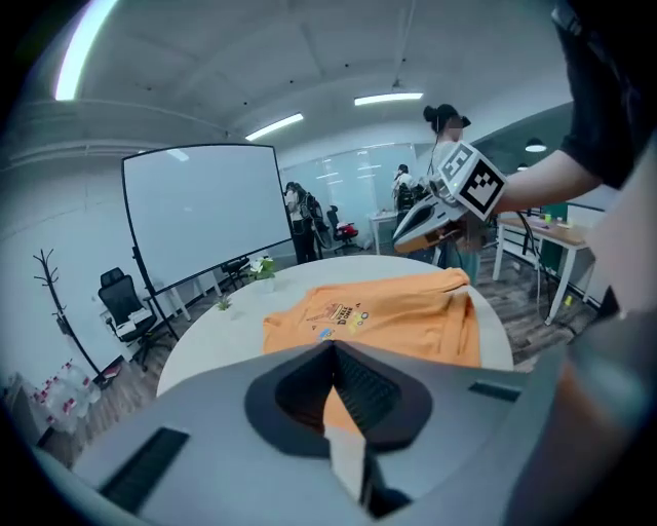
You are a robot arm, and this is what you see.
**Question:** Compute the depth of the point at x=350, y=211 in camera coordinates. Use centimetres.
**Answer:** around 372.1 centimetres

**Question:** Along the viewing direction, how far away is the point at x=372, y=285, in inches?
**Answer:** around 19.9 inches

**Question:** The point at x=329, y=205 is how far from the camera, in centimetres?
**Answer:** around 377.7 centimetres

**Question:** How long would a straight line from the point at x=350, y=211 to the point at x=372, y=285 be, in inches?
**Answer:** around 138.9 inches

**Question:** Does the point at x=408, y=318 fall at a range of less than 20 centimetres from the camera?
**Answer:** no

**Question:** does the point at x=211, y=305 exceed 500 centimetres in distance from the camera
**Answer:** no

